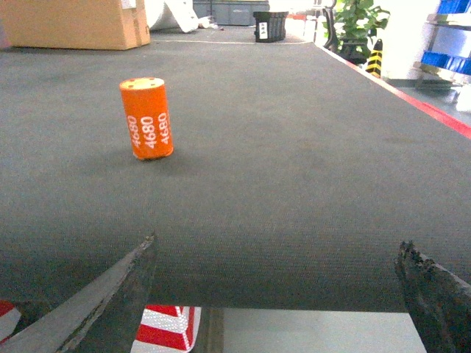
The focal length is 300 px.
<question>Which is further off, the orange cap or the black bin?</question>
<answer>the black bin</answer>
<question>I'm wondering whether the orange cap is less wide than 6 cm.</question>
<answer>yes</answer>
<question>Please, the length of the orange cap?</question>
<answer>8.4 cm</answer>
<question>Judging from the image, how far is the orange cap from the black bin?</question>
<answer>128.4 cm</answer>
